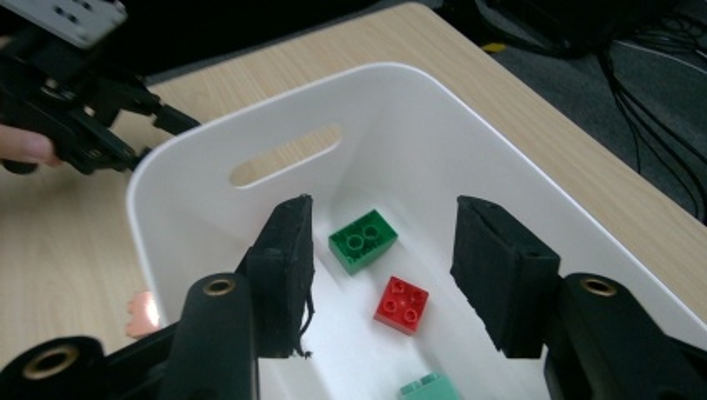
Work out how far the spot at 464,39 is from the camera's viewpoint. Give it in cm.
49.3 centimetres
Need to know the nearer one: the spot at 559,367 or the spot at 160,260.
the spot at 559,367
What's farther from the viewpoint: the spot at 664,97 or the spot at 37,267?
the spot at 664,97
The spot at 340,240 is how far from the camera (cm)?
29.7 centimetres
